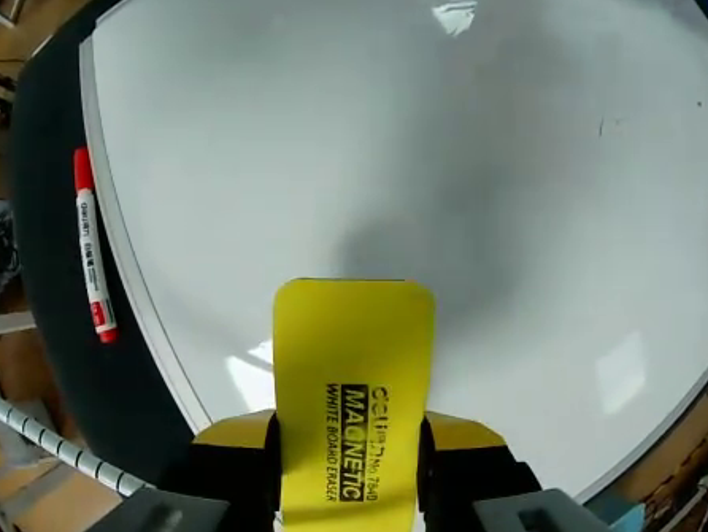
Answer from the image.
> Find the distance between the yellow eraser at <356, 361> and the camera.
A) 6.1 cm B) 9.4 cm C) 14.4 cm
B)
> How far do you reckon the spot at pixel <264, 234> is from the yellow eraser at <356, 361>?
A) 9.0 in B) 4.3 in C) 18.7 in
B)
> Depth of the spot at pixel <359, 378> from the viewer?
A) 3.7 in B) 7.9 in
A)
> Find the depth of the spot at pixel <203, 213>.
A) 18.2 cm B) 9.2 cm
A)
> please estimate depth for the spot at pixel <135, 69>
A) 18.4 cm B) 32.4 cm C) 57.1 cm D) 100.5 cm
A)
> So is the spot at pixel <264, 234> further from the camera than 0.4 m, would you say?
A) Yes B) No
B)
